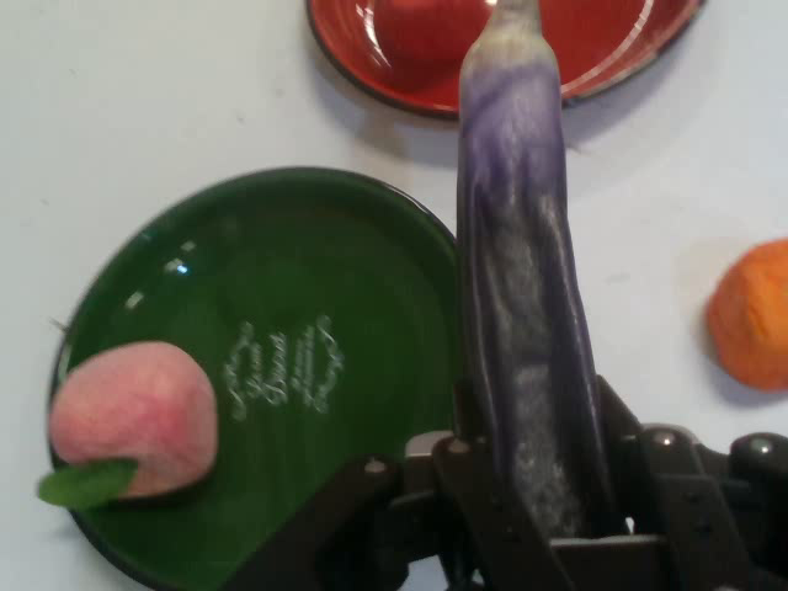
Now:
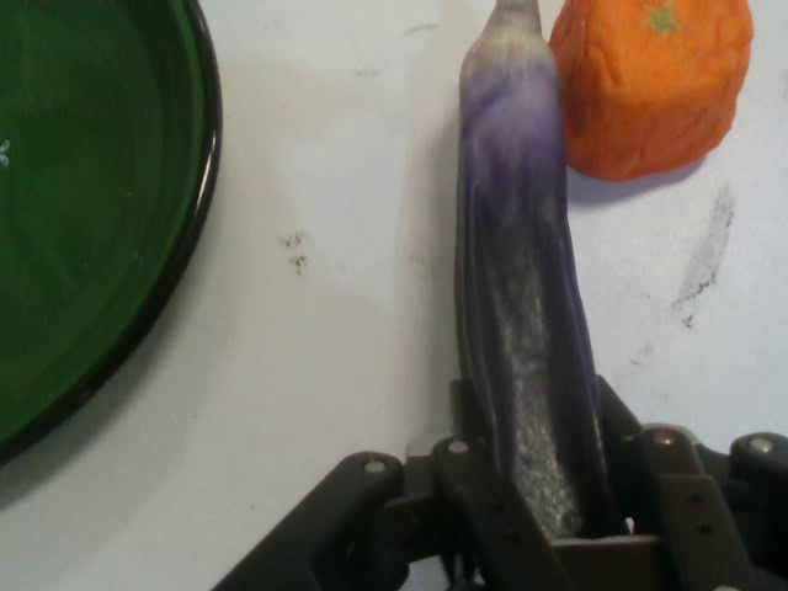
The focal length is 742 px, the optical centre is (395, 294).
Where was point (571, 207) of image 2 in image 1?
[737, 410]
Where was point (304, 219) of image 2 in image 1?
hidden
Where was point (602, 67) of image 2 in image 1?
[755, 324]
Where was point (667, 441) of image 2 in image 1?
on the gripper
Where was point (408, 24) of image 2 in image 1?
[608, 275]
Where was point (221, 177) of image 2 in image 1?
hidden
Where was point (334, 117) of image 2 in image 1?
hidden
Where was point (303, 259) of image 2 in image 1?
hidden
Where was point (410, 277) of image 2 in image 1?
hidden
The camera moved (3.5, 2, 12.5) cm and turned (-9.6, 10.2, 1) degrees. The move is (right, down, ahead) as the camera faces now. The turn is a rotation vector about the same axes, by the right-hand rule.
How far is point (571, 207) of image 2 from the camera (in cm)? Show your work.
Match in image 1: (737, 410)
Lens distortion: small
Without the rotation = (737, 410) rotated by (9.6, -10.2, -1) degrees = (585, 277)
Parallax in y = 277 - 207 = 70 px
Pixels from centre = 277 - 294 = -17 px
Depth = (focal length * move down - pixels from centre * move ahead) / parallax = (742 * 2 - (-17) * 12.5) / 70 = (1484 - (-212.5)) / 70 = 1696.5 / 70 = 24.2 cm
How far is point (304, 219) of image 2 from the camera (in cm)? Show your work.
Match in image 1: hidden, so can't triangulate
Depth by eye ~ 24.7 cm
